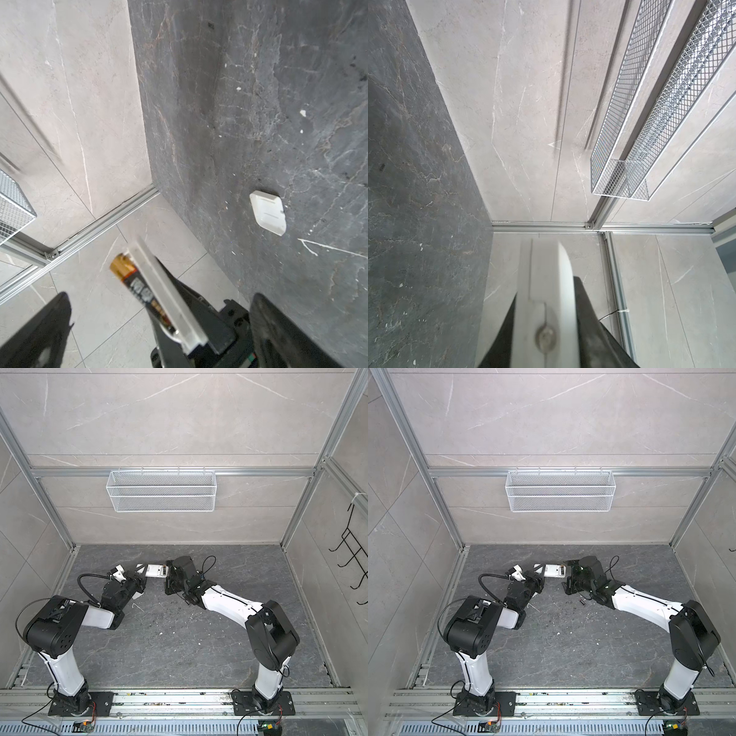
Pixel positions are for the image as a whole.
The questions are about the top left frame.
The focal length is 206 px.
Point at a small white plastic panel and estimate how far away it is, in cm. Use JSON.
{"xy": [267, 211], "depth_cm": 26.6}
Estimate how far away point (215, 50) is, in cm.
22.1
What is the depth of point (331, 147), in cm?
17.3
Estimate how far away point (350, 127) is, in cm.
15.4
